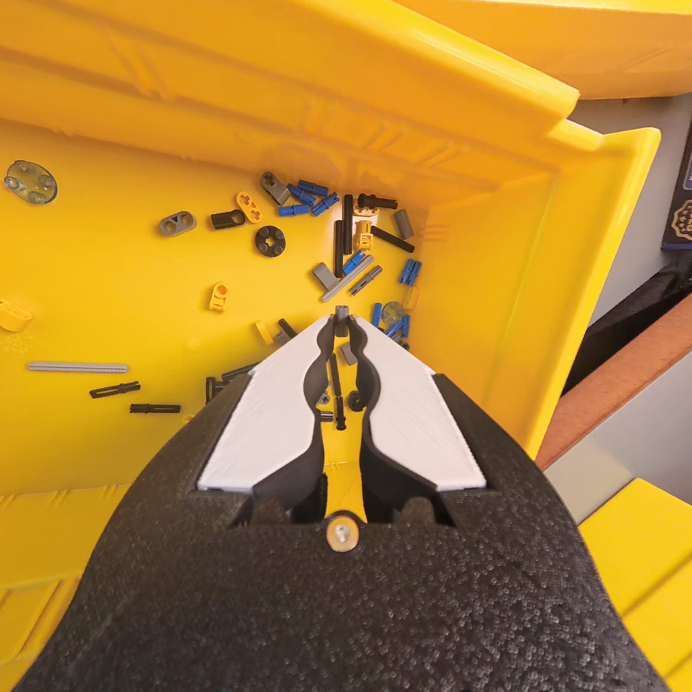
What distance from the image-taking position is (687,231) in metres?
0.229

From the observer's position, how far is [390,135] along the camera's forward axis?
0.318 ft

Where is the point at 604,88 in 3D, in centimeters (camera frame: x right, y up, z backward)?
(13.9, 13.9, -15.7)

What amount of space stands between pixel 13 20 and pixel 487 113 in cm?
11.5

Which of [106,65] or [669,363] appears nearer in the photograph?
[106,65]

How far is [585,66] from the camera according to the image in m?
0.117

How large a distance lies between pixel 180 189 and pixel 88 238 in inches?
1.82

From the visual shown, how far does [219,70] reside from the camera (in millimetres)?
75

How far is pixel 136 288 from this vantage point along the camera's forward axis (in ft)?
0.469

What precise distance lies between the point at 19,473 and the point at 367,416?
0.201 m

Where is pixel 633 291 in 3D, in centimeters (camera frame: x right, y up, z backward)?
(25.5, 4.8, -25.8)

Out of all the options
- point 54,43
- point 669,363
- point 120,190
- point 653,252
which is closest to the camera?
point 54,43

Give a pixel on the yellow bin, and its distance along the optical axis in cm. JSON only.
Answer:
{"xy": [487, 299], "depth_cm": 13.7}

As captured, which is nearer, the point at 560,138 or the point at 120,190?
the point at 560,138

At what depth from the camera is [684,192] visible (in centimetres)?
22.5

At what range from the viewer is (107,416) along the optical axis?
159mm

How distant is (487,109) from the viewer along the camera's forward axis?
7.9 centimetres

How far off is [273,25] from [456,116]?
0.172 ft
